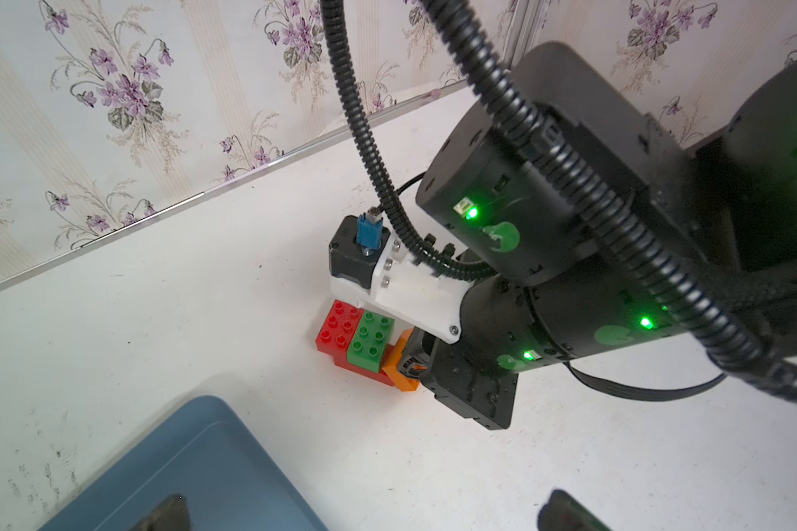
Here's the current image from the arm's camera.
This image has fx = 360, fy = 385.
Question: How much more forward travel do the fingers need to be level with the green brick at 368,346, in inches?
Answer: 8.6 in

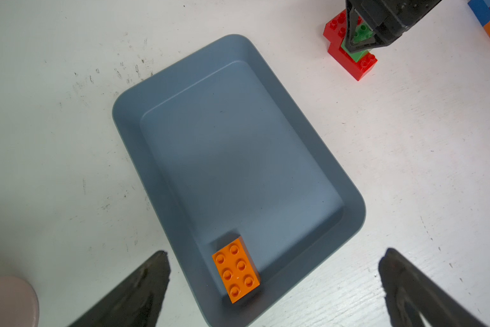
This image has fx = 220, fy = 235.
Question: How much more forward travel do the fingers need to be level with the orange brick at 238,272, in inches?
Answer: 3.0 in

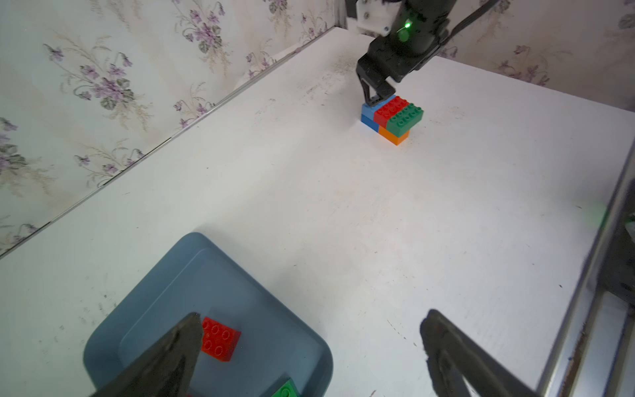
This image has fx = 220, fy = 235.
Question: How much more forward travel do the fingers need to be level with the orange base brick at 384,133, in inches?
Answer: 14.7 in

